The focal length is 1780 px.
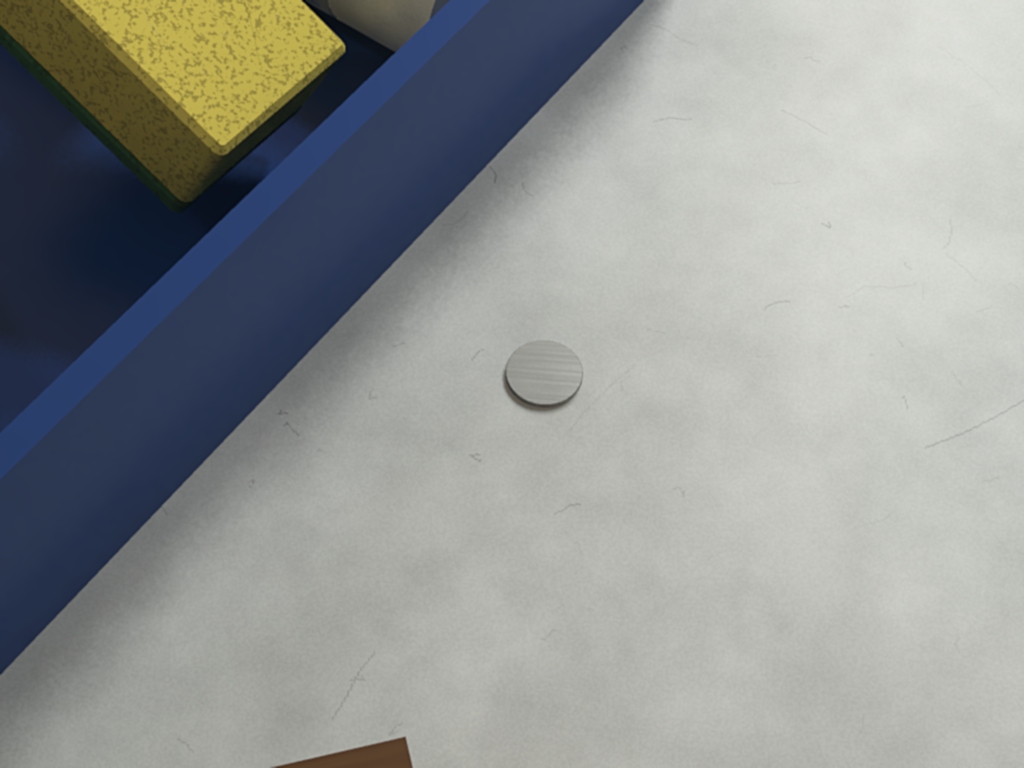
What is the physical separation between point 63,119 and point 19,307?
7.5cm

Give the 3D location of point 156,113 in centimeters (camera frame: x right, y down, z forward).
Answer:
(-10.0, -7.6, 49.8)

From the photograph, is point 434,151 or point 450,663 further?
point 434,151

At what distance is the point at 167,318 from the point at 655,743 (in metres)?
0.170

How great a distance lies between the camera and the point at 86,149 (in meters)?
0.572

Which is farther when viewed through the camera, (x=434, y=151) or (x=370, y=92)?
(x=434, y=151)

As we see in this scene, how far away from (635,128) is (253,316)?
161 mm

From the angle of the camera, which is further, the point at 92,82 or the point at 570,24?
the point at 570,24

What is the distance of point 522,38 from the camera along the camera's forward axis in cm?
54.7

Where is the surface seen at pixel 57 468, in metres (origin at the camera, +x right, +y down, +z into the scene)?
(-0.114, 0.021, 0.445)

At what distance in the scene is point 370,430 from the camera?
0.521 m

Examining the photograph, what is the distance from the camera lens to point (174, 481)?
505 millimetres

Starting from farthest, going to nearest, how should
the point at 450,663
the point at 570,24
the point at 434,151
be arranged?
the point at 570,24, the point at 434,151, the point at 450,663

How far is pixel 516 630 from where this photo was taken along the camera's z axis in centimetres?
48.8

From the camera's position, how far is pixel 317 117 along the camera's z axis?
22.88 inches

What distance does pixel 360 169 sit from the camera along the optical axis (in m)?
0.500

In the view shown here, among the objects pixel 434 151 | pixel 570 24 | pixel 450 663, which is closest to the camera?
pixel 450 663

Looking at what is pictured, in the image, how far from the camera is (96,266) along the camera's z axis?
1.794 feet

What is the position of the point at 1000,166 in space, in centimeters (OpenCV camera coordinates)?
(16.0, -7.1, 58.2)

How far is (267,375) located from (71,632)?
0.303ft

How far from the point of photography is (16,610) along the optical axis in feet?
1.528

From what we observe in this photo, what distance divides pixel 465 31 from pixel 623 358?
0.355ft

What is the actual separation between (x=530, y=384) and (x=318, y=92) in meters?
0.132
